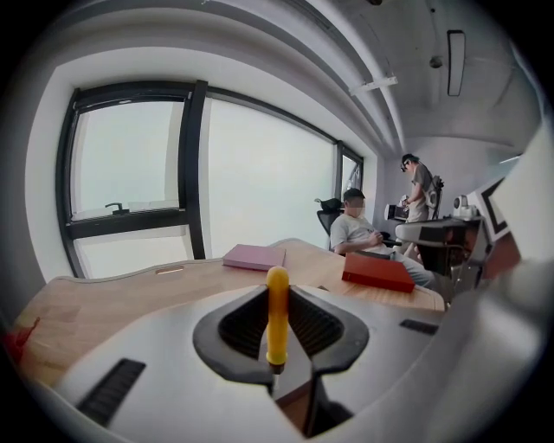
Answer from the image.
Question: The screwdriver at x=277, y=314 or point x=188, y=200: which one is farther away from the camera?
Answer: point x=188, y=200

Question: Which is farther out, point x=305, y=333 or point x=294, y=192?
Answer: point x=294, y=192

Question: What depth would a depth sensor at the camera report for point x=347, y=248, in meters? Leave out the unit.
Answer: 0.929

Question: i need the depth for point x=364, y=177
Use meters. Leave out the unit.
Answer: 2.120

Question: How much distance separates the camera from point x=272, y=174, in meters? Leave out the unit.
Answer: 1.108

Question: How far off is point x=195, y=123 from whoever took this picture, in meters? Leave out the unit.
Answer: 0.600

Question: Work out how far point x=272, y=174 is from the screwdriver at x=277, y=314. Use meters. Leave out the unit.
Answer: 1.126

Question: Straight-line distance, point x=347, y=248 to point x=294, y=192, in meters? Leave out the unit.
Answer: 0.731

